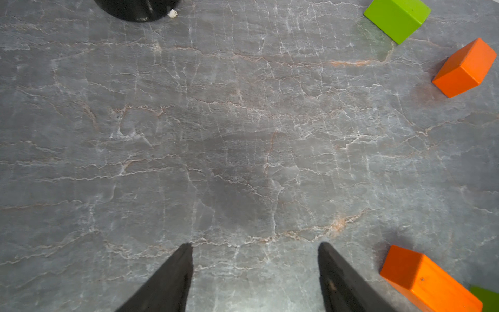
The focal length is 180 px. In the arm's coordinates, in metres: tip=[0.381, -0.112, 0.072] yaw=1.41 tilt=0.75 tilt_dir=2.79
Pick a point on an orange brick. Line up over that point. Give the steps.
Orange brick: pixel (409, 271)
Spot straight below the gripper: (240, 235)
Gap right in the picture ~ 0.133 m
Gap up in the picture ~ -0.025 m
Picture right, in the arm's axes = (cos(yaw), sin(yaw)) = (cos(1.41), sin(1.41)) = (0.160, 0.987)
Picture up, in the arm's axes = (-sin(yaw), cos(yaw)) = (-0.987, 0.160)
Move = gap right * picture right + gap up * picture up = 0.133 * (0.160, 0.987) + (-0.025) * (-0.987, 0.160) = (0.046, 0.127) m
New position = tip + move = (0.381, -0.112) + (0.046, 0.127) = (0.427, 0.015) m
Distance to move = sqrt(0.046**2 + 0.127**2) = 0.135 m
Lined up before moving (within 0.02 m)? 0.135 >= 0.02, so no
